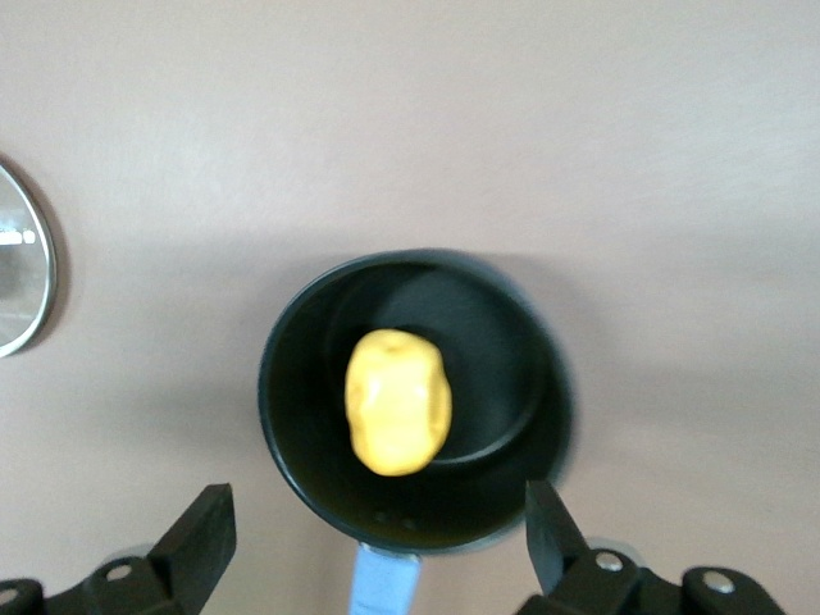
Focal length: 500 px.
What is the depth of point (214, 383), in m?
0.376
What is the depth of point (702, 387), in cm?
31.6
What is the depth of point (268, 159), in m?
0.334
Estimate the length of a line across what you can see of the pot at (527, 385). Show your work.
Real span ~ 16.6 cm
Opposite edges: (354, 260), (474, 542)
Span in pixels = sqrt((474 - 354)**2 + (542 - 260)**2) = 306 px
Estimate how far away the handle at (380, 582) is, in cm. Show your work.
Real span ~ 3.7 cm
Opposite edges: (352, 578), (415, 589)
Span in pixels = sqrt((415 - 352)**2 + (589 - 578)**2) = 64 px
Depth = focal length * real span / span in pixels = 500 * 3.7 / 64 = 28.9 cm
